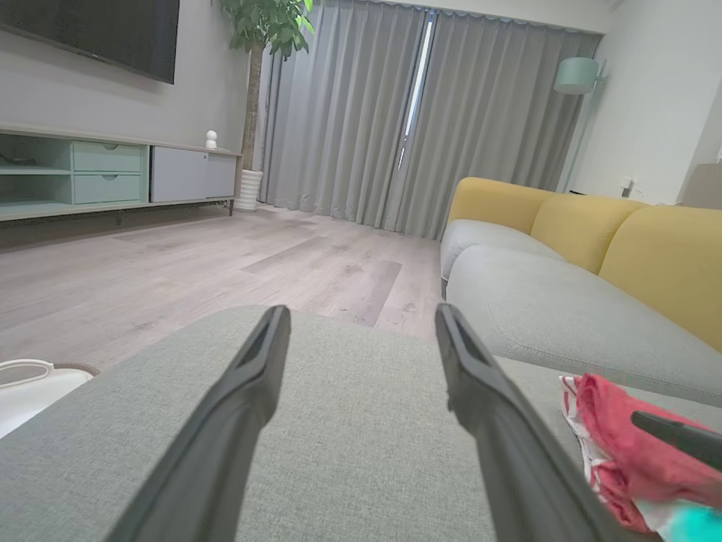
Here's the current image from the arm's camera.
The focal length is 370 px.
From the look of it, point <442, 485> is 0.25m from the camera.
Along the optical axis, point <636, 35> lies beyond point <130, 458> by 2.26m.
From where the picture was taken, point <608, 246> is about 1.56m away.
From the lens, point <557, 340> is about 0.67m away.
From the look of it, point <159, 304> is 1.27m from the camera.
